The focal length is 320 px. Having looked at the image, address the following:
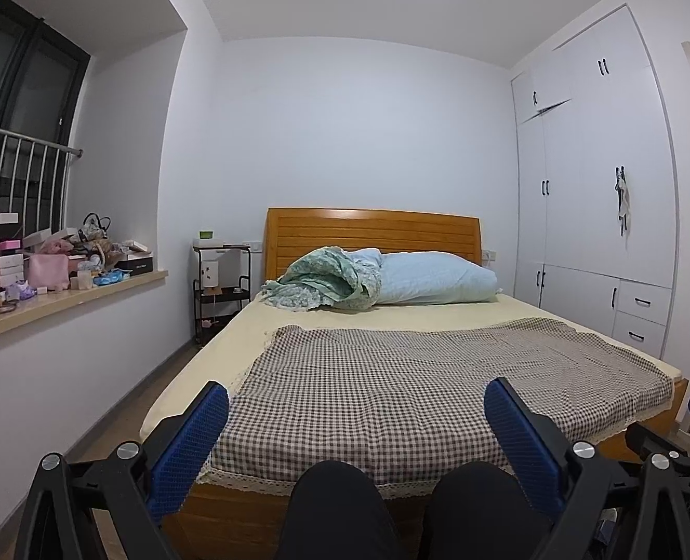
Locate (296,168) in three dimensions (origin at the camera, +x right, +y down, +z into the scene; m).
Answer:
(-0.370, -0.853, 2.336)

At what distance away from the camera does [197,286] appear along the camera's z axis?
2086 millimetres

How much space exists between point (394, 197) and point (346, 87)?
103.0 centimetres

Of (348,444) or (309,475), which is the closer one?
(309,475)

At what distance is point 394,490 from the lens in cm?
48.8

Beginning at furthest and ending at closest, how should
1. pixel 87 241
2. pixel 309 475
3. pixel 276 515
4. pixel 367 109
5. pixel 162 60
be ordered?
pixel 367 109, pixel 162 60, pixel 87 241, pixel 276 515, pixel 309 475

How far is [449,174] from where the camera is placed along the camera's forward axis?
97.27 inches

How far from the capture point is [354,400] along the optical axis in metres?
0.680

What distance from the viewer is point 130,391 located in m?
1.294

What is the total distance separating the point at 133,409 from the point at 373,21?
3.139 metres

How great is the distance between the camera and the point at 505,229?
8.456ft

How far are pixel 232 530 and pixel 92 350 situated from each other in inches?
40.62

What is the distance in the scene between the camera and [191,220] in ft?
6.927

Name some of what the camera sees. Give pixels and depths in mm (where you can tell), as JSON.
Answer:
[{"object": "window sill", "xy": [47, 303]}, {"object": "bed", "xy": [358, 397], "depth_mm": 699}, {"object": "black cart", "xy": [220, 283], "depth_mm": 2147}]

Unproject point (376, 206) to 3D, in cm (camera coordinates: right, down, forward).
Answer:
(24.2, -57.0, 243.7)

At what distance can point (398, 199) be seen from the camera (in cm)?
244.9

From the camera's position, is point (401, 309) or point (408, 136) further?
point (408, 136)

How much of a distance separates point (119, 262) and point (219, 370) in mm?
1080
